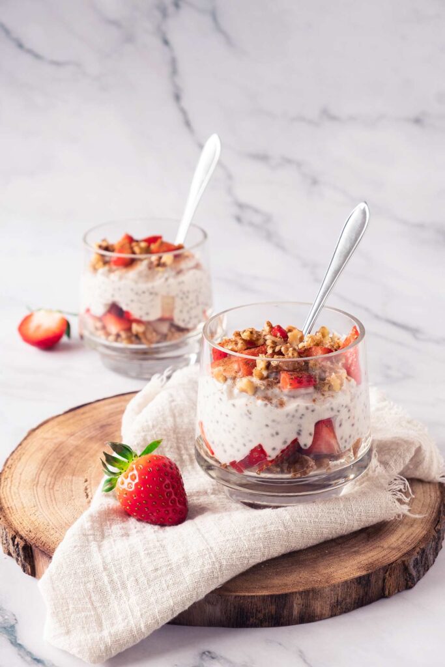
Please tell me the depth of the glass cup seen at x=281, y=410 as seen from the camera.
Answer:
647 millimeters
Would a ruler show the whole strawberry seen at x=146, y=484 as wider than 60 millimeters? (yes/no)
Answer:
No
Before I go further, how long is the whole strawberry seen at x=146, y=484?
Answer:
52 millimeters
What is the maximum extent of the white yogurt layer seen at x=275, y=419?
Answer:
80 millimeters
